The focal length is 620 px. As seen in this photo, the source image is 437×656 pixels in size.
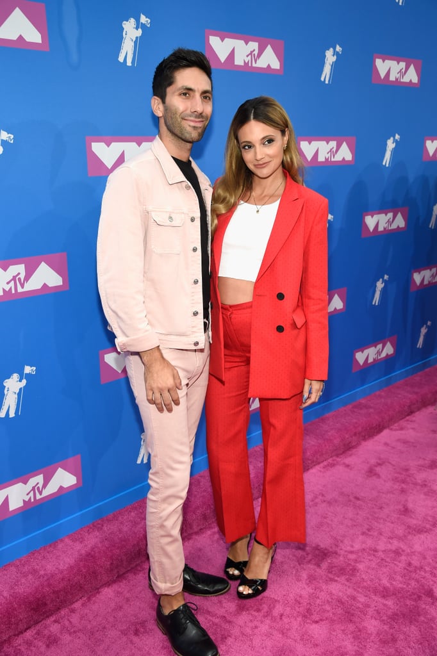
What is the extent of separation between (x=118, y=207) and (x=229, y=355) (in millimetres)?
680

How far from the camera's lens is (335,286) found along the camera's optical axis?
348cm

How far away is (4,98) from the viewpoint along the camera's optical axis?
6.37 feet

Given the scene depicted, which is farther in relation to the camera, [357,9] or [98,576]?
[357,9]

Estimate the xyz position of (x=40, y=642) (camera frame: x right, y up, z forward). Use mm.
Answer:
(-583, -1028, 2031)

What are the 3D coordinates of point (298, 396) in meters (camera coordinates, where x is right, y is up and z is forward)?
(0.28, -0.24, 2.17)

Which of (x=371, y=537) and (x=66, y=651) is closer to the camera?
(x=66, y=651)

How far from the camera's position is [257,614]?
213cm

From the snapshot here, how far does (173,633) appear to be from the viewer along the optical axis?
196cm

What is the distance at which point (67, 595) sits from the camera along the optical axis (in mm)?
2203

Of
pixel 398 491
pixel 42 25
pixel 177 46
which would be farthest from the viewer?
pixel 398 491

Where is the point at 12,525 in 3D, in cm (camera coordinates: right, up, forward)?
(-76, -73, 230)

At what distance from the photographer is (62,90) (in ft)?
6.79

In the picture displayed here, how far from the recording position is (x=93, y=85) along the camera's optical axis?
7.06 feet

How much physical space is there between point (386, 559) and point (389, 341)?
1.83 m

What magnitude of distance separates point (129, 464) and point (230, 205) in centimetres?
123

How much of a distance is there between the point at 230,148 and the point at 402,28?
2.00m

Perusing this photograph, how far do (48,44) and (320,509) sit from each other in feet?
7.03

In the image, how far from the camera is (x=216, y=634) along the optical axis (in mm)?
2047

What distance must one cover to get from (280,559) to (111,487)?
2.48 ft

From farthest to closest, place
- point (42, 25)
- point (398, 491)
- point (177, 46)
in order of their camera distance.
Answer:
point (398, 491) → point (177, 46) → point (42, 25)

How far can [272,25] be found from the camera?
276cm

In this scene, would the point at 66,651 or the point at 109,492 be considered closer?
the point at 66,651
